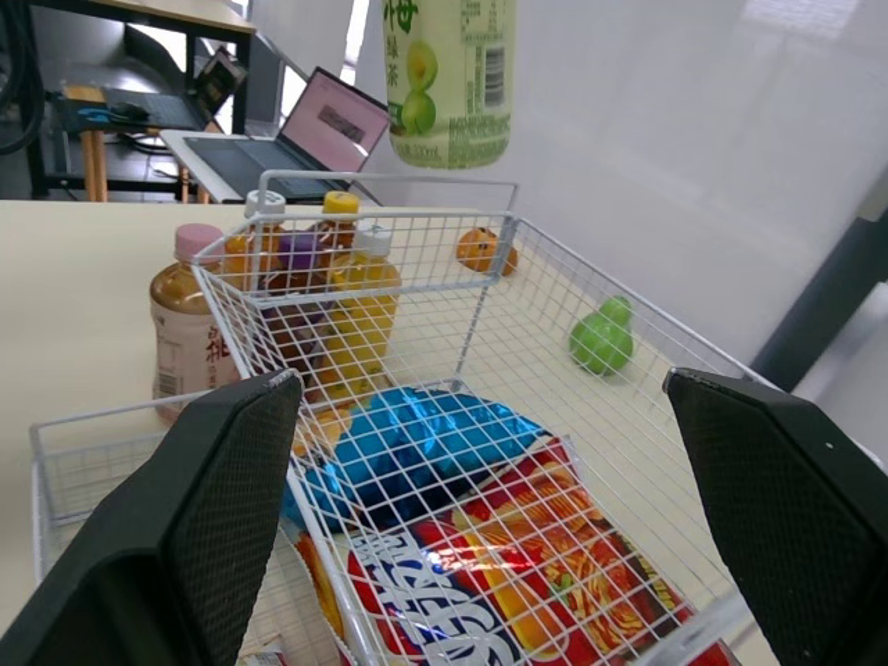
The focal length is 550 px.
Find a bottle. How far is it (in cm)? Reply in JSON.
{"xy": [448, 47], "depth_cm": 23.3}
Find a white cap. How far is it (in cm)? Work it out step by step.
Location: (371, 236)
Endpoints: (354, 235), (392, 242)
Apparent size = sqrt((392 - 354)^2 + (242 - 235)^2) = 39 px
True size: about 2.9 cm
Depth = focal length * true size / apparent size = 550 * 2.9 / 39 = 40.9 cm
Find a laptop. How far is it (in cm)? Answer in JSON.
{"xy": [337, 124], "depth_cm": 119.1}
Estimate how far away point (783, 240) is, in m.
0.69
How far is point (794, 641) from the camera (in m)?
0.07
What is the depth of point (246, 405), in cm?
7.7
